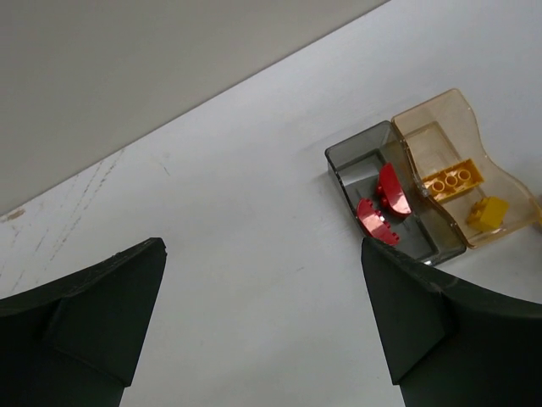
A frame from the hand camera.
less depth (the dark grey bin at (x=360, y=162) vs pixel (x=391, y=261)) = pixel (x=391, y=261)
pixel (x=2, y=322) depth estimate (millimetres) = 63
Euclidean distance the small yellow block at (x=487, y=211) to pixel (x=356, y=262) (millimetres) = 150
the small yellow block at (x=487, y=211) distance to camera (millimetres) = 353
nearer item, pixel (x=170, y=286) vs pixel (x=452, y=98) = pixel (x=452, y=98)
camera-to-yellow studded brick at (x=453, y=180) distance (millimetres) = 378
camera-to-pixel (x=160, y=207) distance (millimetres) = 452
